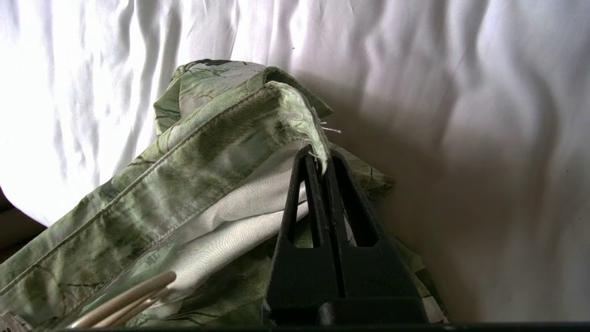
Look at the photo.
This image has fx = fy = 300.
[request] Depth check: which is nearer the camera, the spot at pixel x=226, y=33 or the spot at pixel x=427, y=140? Reply in plain English.
[reply] Looking at the spot at pixel x=226, y=33 and the spot at pixel x=427, y=140, the camera sits closer to the spot at pixel x=427, y=140.
[request] From this vantage point, how far off is the spot at pixel x=444, y=68 in cm? Reply in plain English.
[reply] Judging by eye, the spot at pixel x=444, y=68 is 19.6 centimeters from the camera.
[request] Would you say the spot at pixel x=388, y=193 or the spot at pixel x=489, y=182 is farther from the camera? Reply in plain English.
[reply] Of the spot at pixel x=388, y=193 and the spot at pixel x=489, y=182, the one farther from the camera is the spot at pixel x=388, y=193.
[request] Is the camera closer to the spot at pixel x=51, y=141 than to the spot at pixel x=429, y=80? True or false?
[reply] False
[request] How far is the spot at pixel x=226, y=33 away from the spot at pixel x=427, y=140 in cm? Reply in plain English.
[reply] From the spot at pixel x=226, y=33 to the spot at pixel x=427, y=140 it is 19.1 centimeters.
